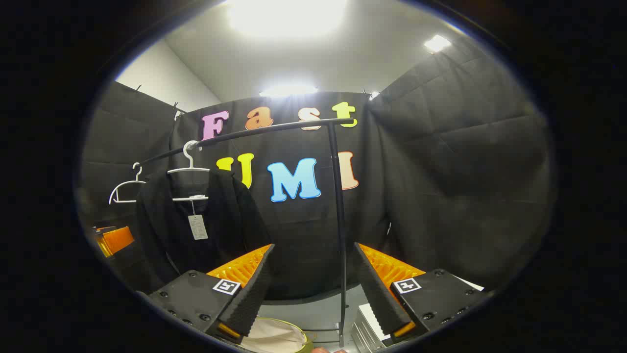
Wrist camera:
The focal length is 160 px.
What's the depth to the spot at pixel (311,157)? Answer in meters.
about 1.056 m
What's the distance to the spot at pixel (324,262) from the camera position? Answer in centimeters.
about 96.0 cm
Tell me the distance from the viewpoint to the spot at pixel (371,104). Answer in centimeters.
about 108.0 cm
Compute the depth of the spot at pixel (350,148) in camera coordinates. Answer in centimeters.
about 106.6 cm
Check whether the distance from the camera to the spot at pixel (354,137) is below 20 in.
no
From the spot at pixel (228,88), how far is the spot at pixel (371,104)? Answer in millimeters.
about 2564 mm
